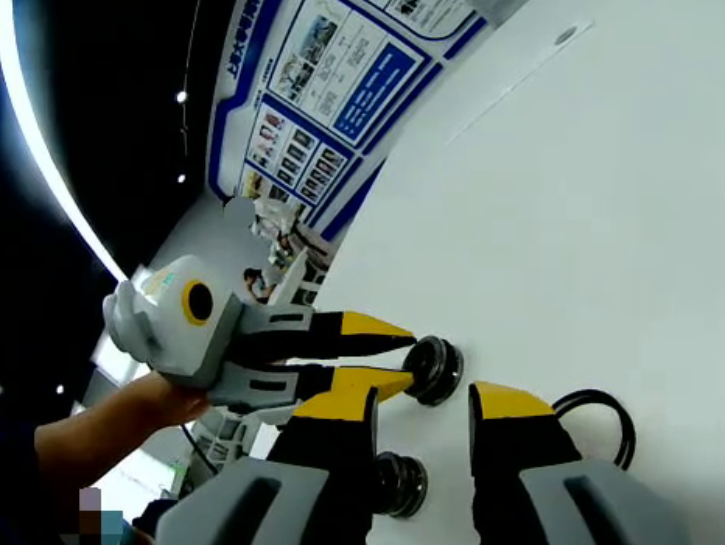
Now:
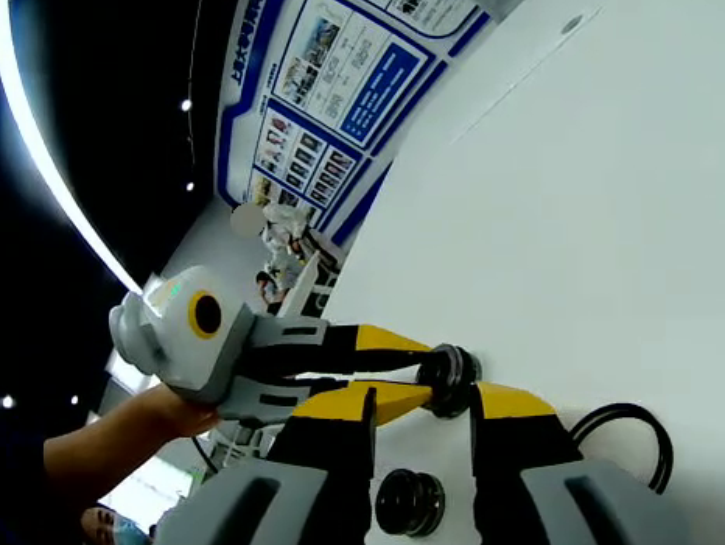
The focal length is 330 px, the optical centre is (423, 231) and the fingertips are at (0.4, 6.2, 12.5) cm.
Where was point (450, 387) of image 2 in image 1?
[434, 376]
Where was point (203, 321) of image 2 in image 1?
[195, 308]
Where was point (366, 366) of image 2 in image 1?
[351, 351]
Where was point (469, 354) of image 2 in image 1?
[452, 346]
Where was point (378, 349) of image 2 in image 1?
[363, 334]
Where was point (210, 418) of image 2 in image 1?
[198, 405]
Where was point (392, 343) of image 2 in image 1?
[376, 328]
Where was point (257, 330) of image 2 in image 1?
[245, 318]
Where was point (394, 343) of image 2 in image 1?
[378, 328]
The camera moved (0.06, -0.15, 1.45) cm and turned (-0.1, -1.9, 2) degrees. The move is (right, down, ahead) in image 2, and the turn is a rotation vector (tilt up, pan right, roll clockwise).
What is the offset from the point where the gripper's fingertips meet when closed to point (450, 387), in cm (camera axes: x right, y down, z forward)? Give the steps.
Match in image 1: (434, 376)
Lens distortion: too large to triangulate
Depth by eye ≈ 16.2 cm
Right of the camera ≈ 1.5 cm
Down from the camera ≈ 8.4 cm
Offset = (right, down, depth) - fingertips = (1.5, 8.4, 16.2) - (0.4, 6.2, 12.5) = (1.1, 2.2, 3.7) cm
Is that point where the fingertips would close? no
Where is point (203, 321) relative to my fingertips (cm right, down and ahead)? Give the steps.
Match in image 1: (195, 308)
Lens distortion: too large to triangulate
Depth by eye ≈ 15.2 cm
Right of the camera ≈ -12.5 cm
Down from the camera ≈ 5.1 cm
Offset = (right, down, depth) - fingertips = (-12.5, 5.1, 15.2) - (0.4, 6.2, 12.5) = (-12.9, -1.1, 2.7) cm
Is that point where the fingertips would close? no
